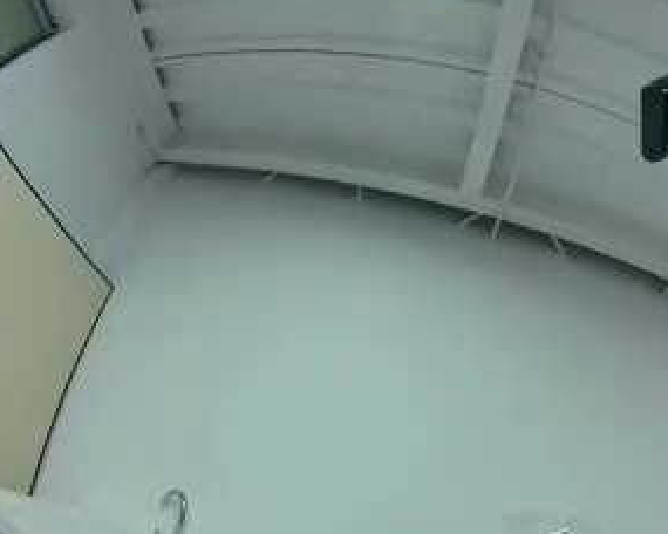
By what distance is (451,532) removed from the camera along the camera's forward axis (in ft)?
2.953

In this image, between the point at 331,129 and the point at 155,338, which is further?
the point at 331,129

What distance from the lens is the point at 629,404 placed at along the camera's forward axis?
3.753 feet

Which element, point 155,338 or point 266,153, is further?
point 266,153

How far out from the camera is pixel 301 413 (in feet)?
4.081

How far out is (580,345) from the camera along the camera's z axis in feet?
4.434

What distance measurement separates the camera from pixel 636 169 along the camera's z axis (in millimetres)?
1393

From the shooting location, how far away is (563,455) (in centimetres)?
103.4

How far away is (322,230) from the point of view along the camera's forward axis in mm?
1909

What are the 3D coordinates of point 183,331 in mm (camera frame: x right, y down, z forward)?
(-691, 267, 1553)

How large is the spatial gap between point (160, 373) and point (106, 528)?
67.7cm

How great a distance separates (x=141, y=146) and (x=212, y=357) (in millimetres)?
1641

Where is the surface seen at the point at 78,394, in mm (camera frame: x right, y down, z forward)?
(-1210, 513, 1385)

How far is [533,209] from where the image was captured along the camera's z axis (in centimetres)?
169.7

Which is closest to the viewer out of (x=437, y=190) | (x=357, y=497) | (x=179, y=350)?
(x=357, y=497)

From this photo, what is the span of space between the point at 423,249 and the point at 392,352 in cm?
61.1

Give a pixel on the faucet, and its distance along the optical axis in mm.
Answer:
(167, 530), 970 mm

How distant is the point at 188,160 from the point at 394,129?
51.42 inches
